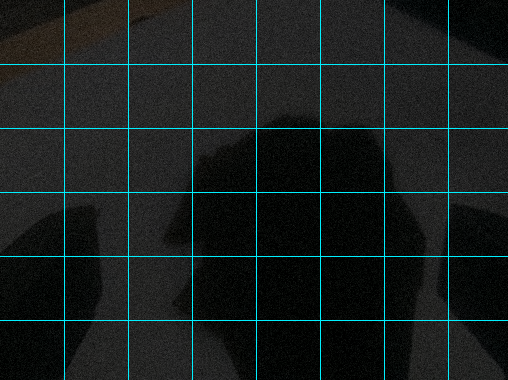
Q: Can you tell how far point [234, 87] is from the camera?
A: I'd estimate 44.0 cm.
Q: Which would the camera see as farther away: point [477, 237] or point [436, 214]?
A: It would be point [436, 214].
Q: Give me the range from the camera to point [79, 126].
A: Its depth is about 37.9 cm.
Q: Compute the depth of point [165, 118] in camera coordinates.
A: Its depth is about 40.0 cm.
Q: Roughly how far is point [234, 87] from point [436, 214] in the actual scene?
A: The distance is about 22.6 cm.
